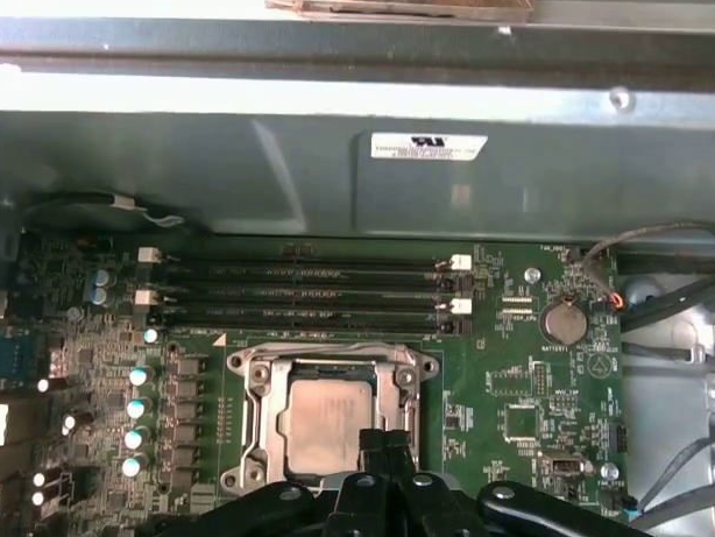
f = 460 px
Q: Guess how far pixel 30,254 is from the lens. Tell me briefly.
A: That's 9.1 inches.
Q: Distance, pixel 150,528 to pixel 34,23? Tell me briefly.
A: They're about 8.3 inches apart.
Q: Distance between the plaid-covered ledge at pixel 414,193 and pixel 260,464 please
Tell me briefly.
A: No plaid-covered ledge in view, so I can't say.
